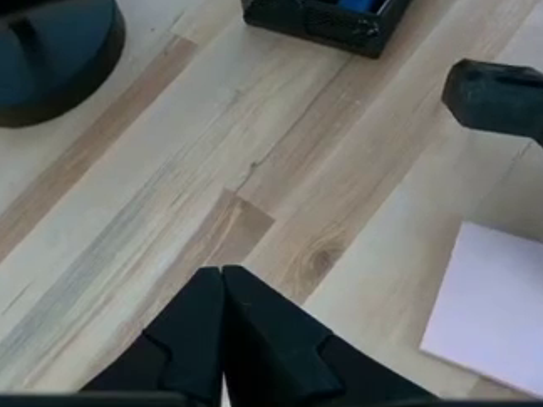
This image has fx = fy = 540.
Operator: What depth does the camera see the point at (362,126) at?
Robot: Around 35.5 centimetres.
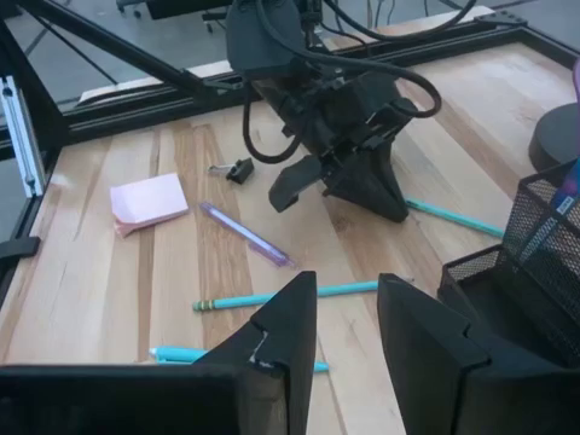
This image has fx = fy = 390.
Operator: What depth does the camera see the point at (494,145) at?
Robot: Around 43.2 centimetres.
